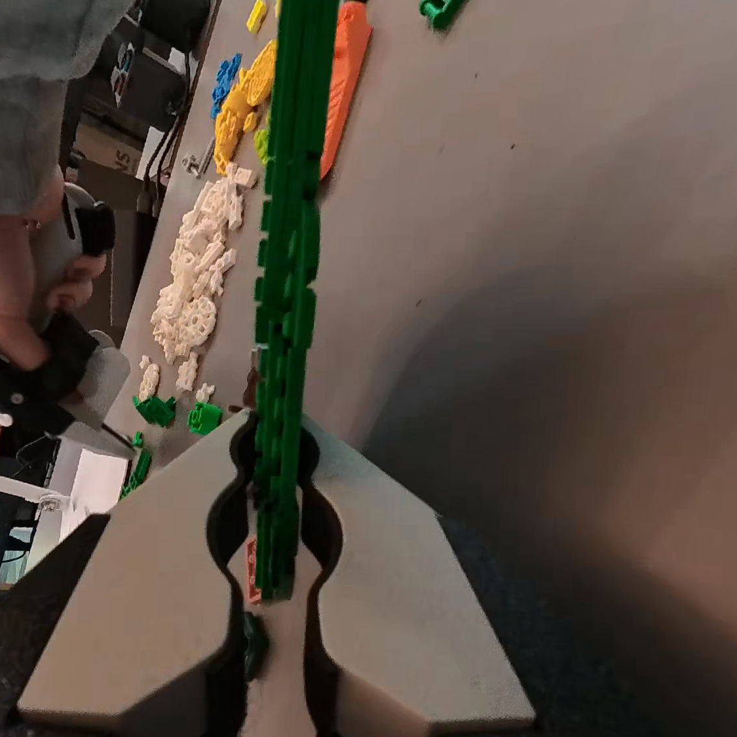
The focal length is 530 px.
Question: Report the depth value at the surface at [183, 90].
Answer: 50.6 cm.

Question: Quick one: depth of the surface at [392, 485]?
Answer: Estimated at 10.4 cm.

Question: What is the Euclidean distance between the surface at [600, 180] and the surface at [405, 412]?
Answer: Roughly 6.7 cm in a straight line.

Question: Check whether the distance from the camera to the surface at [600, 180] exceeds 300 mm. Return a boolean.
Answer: False

